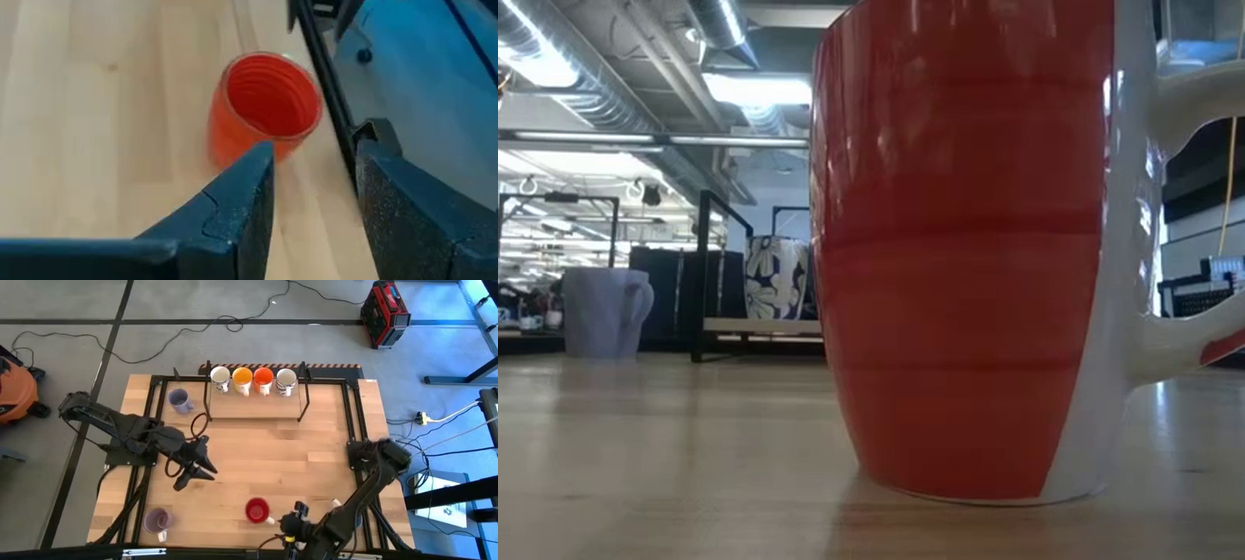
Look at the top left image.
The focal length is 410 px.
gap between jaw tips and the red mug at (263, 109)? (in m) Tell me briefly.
0.278 m from the fingertips.
